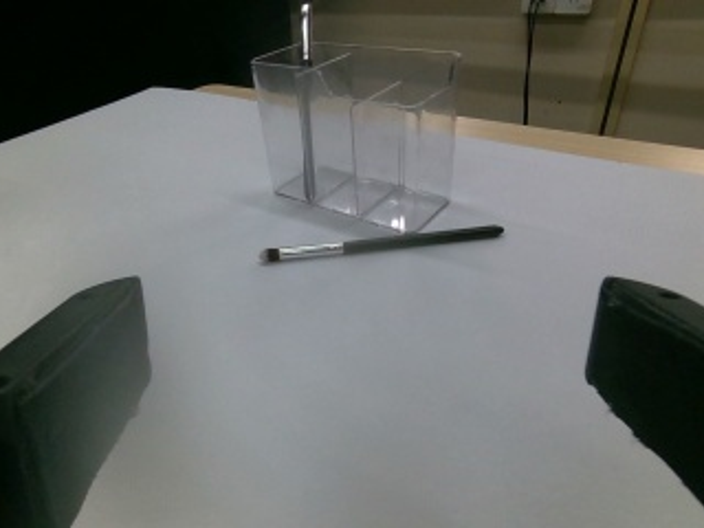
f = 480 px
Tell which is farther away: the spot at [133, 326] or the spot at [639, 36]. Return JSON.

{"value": "spot at [639, 36]"}

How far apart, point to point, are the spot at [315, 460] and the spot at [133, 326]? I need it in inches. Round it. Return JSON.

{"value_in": 5}

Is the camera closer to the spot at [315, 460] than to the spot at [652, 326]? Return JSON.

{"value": false}

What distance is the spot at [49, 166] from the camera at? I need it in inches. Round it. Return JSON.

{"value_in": 18}

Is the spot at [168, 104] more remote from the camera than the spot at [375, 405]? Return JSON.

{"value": true}

